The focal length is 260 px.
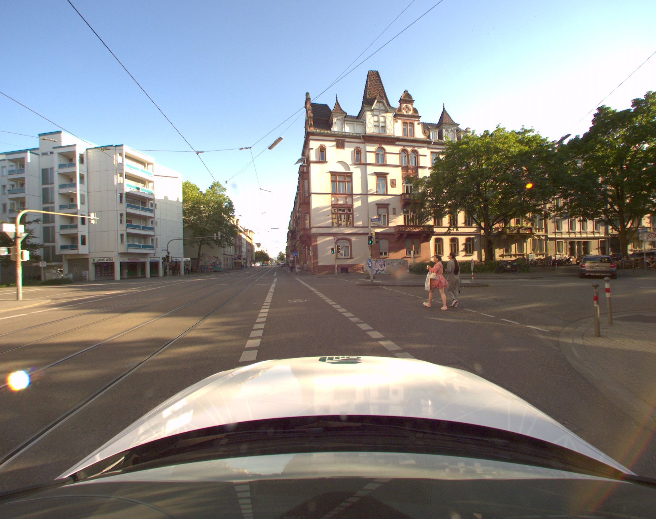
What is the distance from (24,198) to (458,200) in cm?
5743

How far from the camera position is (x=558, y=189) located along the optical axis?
21.8 metres

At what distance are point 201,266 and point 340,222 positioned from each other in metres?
40.7

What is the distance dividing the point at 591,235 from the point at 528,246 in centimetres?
1213

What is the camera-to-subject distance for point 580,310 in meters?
7.15

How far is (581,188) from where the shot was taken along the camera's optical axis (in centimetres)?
2118

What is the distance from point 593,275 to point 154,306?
25.7m

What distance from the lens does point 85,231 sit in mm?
36693

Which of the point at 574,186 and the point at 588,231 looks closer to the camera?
the point at 574,186

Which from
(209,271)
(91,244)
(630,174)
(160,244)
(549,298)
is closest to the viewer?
(549,298)

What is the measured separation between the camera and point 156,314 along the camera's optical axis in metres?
8.59

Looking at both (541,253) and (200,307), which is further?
(541,253)

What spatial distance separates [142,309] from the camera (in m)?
9.69

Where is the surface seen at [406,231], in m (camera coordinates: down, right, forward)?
(-3.39, 9.90, 31.81)

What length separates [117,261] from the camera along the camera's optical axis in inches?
1429

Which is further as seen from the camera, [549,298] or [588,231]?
[588,231]

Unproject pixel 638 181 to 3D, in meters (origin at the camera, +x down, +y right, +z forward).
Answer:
(-6.54, 26.50, 21.03)

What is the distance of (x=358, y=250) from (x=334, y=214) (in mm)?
5317

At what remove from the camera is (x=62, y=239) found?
3703cm

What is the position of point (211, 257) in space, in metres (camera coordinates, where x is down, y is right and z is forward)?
(-0.40, -27.56, 62.44)

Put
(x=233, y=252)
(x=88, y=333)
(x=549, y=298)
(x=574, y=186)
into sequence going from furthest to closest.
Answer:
(x=233, y=252) → (x=574, y=186) → (x=549, y=298) → (x=88, y=333)

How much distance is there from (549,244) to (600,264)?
25.6 metres

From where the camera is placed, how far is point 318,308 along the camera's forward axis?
8.38 m
